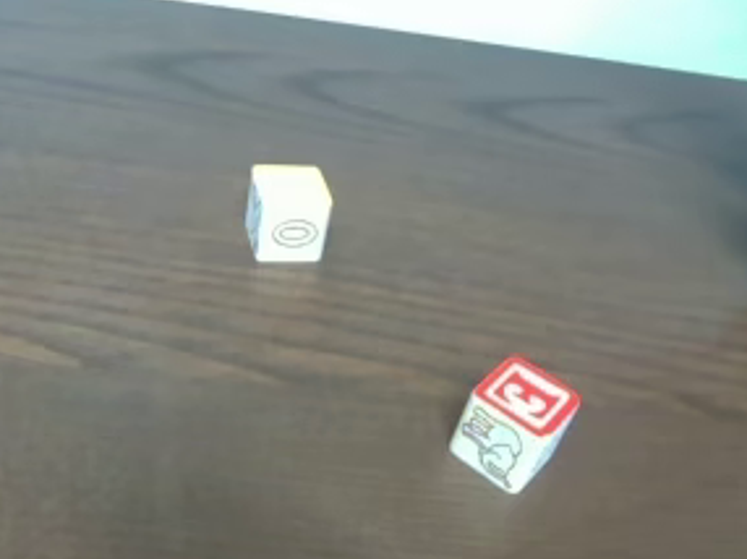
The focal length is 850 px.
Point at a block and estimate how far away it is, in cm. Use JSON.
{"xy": [523, 403], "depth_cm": 28.9}
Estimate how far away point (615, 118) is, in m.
0.530
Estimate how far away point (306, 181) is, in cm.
36.4
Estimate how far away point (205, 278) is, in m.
0.359
